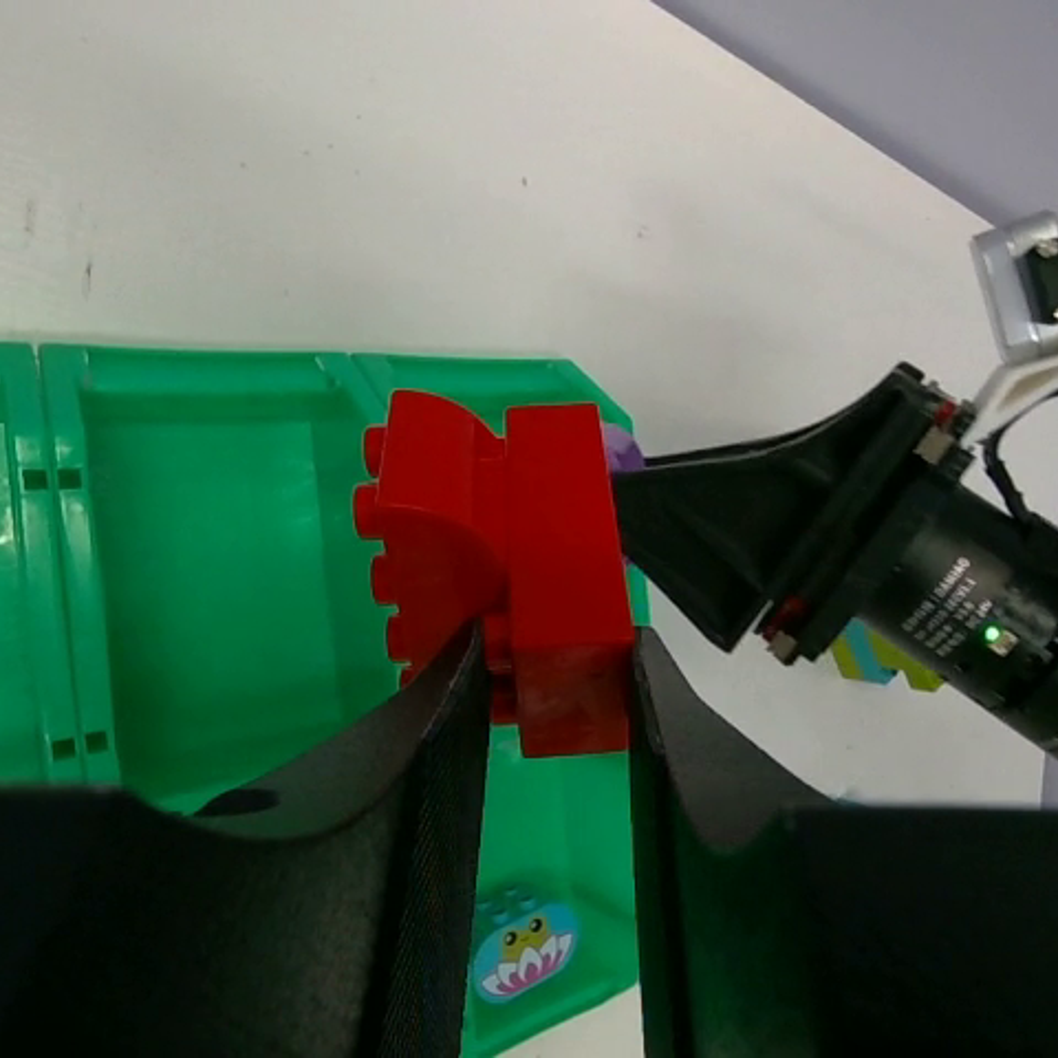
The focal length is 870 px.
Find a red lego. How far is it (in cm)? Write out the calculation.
Pixel: (499, 534)
Edges: (470, 413), (515, 721)
Size in pixels = sqrt((515 - 470)^2 + (721 - 413)^2) = 311 px
Physical size ≈ 5.4 cm
Distance = focal length * physical size / size in pixels = 870 * 5.4 / 311 = 15.1 cm
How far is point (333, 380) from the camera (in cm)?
36.9
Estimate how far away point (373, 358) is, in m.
0.393
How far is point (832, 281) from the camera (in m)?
0.620
